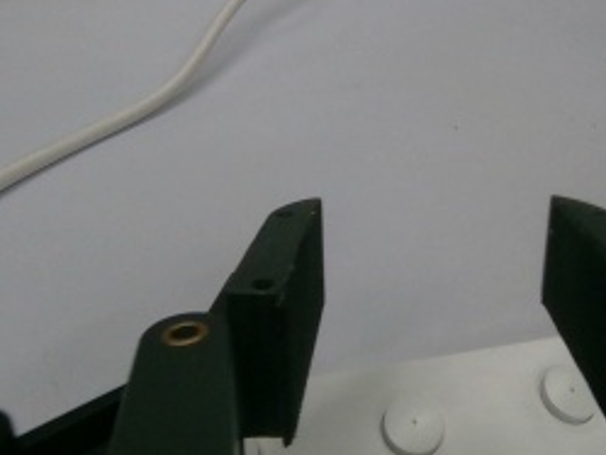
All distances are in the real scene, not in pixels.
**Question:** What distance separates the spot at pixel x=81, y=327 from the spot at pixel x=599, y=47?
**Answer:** Around 343 millimeters

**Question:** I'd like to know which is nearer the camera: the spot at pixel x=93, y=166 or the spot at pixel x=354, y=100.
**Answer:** The spot at pixel x=93, y=166

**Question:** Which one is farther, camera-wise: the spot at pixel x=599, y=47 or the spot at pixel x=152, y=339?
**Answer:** The spot at pixel x=599, y=47

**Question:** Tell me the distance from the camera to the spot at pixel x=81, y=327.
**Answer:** Around 176 millimeters

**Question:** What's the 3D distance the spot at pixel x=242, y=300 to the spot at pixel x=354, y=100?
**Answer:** Around 211 millimeters

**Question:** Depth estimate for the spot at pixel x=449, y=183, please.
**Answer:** Around 227 millimeters

